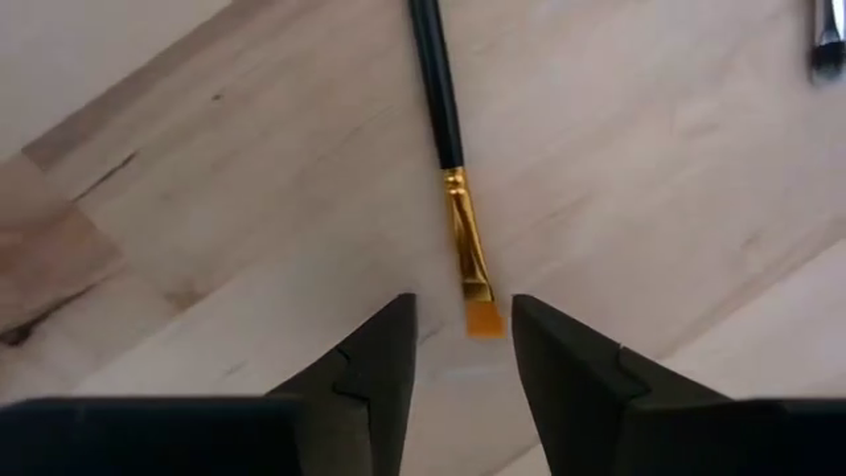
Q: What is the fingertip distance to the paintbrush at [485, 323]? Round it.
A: 1cm.
